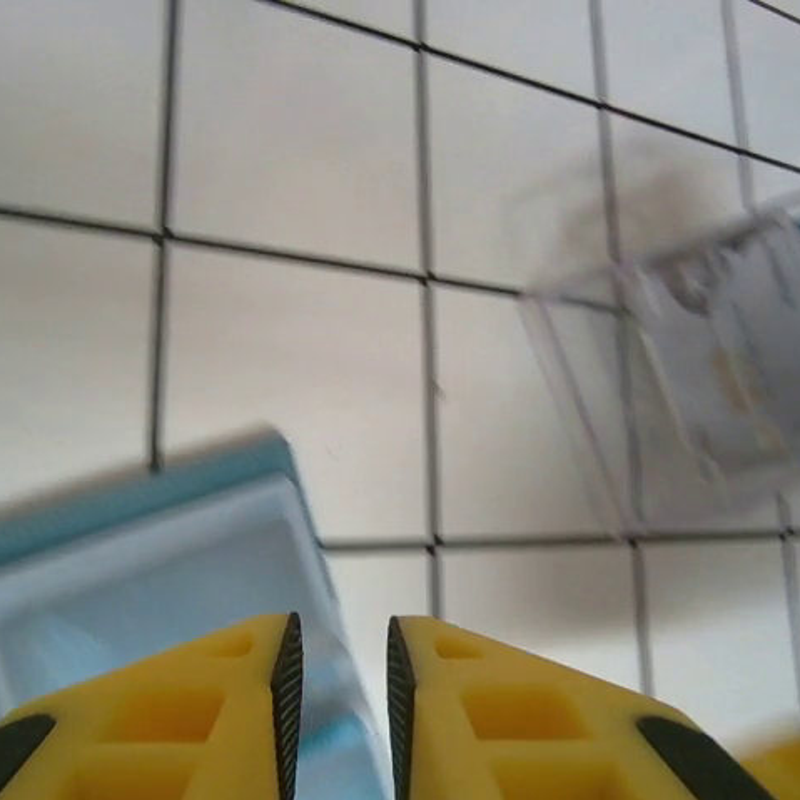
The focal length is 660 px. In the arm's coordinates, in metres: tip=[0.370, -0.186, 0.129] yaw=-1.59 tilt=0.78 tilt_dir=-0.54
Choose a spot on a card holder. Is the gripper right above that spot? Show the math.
Card holder: pixel (139, 568)
Going straight down, the gripper lands at: (171, 588)
Error right in the image: about -0.010 m
Error up in the image: about 0.006 m
Image right, in the arm's axes = (cos(yaw), sin(yaw)) = (cos(-1.59), sin(-1.59)) = (-0.019, -1.000)
Image up, in the arm's axes = (-sin(yaw), cos(yaw)) = (1.000, -0.019)
Move = error right * image right + error up * image up = -0.010 * (-0.019, -1.000) + 0.006 * (1.000, -0.019) = (0.006, 0.010) m
New position = tip + move = (0.370, -0.186) + (0.006, 0.010) = (0.376, -0.176) m
Distance to move = sqrt(0.006^2 + 0.010^2) = 0.012 m
Lined up (within 0.02 m)? 0.012 < 0.02, so yes
